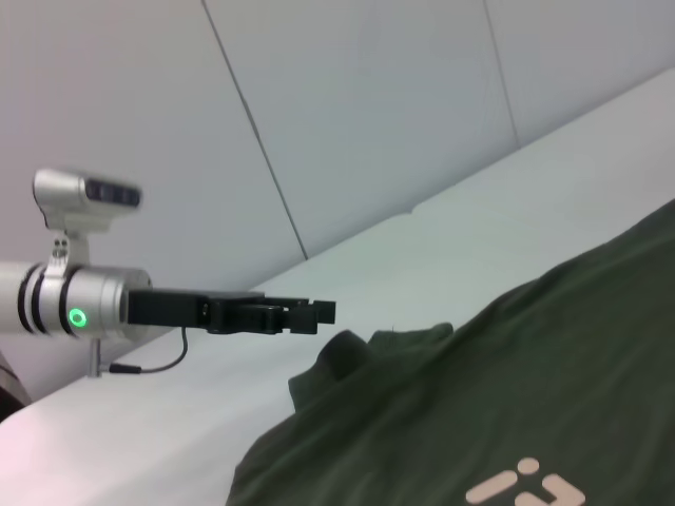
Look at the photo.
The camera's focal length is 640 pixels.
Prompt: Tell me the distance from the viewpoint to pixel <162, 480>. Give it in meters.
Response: Its depth is about 0.546 m.

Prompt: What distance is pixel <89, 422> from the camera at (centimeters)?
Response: Looks like 68.9 cm.

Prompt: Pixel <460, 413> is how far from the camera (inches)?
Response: Approximately 18.8 in.

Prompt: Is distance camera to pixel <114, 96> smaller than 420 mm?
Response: no

